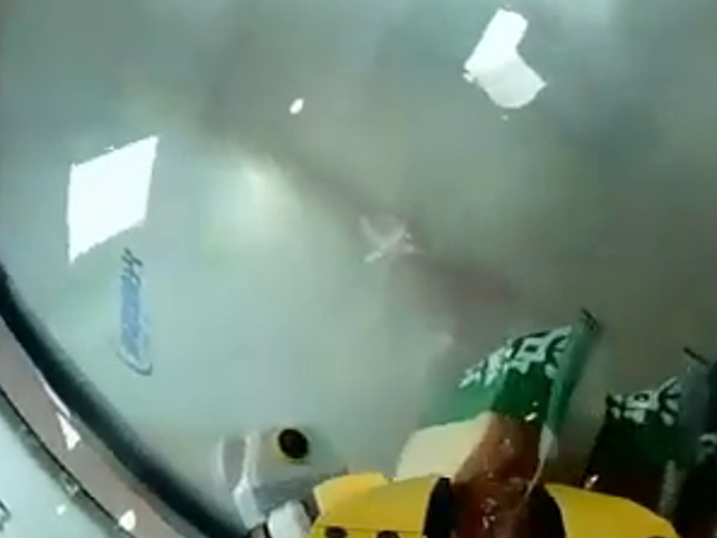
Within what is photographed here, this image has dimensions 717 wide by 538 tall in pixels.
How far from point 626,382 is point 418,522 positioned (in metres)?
0.343

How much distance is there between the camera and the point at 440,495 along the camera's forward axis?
3.84 inches

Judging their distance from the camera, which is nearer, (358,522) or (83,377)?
(358,522)

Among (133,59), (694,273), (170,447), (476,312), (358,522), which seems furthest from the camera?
(170,447)

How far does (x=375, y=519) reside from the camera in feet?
0.288

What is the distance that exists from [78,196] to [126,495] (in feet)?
3.812

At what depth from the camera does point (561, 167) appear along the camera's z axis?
1.035ft

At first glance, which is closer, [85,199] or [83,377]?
[85,199]

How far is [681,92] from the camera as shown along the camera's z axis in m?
0.256

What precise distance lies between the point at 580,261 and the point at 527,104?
11.8cm

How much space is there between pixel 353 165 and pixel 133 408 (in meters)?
0.684

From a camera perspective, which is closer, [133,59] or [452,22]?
[452,22]

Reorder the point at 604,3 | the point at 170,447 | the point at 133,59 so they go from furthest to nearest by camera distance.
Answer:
the point at 170,447 > the point at 133,59 > the point at 604,3

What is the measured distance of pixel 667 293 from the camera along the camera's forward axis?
31.4cm

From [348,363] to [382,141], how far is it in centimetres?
22.2

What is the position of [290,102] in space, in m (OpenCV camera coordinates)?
(-0.059, -0.132, 0.395)

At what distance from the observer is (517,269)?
363 mm

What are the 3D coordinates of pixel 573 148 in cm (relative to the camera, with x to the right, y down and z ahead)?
(13.9, -8.0, 30.6)

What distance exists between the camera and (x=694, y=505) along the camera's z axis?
0.121 meters

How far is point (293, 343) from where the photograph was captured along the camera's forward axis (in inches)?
20.33

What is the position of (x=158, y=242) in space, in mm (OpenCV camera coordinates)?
(-236, -27, 562)

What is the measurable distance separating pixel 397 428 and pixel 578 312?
0.235 m

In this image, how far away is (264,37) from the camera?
0.382m
